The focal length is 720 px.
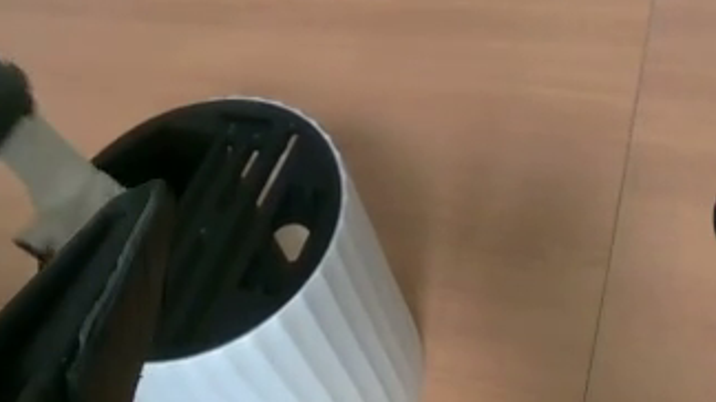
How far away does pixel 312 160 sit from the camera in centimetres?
34.8

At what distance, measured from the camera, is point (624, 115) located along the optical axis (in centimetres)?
57.6

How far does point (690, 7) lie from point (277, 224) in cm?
48.5

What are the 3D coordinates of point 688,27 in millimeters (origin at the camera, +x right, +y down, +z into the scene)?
(294, -155, 621)

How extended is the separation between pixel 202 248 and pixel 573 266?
28.3cm

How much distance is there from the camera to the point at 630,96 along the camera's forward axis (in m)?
0.588

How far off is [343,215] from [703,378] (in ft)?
0.867

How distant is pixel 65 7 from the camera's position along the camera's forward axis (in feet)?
2.941

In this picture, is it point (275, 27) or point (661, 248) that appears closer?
point (661, 248)

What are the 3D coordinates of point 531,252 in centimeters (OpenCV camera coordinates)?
(12.7, 3.8, 51.6)

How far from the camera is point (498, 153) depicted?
0.583 m

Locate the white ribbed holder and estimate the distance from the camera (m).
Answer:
(290, 363), 0.324 m

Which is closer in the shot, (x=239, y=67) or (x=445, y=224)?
(x=445, y=224)

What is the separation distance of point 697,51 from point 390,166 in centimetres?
28.4

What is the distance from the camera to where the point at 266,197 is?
1.126ft

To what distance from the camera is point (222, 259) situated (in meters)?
0.325

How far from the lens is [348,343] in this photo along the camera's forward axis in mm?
358

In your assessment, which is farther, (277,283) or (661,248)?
(661,248)
